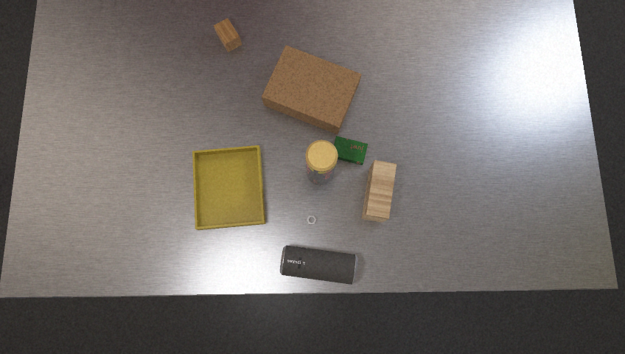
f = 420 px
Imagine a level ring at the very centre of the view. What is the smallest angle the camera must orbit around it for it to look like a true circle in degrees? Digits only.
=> 12
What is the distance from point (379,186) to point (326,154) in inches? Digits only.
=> 5
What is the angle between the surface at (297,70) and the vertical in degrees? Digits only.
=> 90
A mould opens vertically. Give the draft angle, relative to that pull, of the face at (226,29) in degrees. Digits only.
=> 90
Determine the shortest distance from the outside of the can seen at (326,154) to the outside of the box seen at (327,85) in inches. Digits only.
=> 2
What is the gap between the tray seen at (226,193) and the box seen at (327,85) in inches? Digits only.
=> 3
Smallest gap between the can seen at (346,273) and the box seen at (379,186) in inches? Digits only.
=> 3
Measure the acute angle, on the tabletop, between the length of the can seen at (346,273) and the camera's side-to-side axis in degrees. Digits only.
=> 7
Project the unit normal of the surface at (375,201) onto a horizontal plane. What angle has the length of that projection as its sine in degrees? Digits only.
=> 0
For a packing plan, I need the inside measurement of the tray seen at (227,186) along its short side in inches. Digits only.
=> 5
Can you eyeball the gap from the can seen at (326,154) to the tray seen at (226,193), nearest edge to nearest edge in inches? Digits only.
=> 3
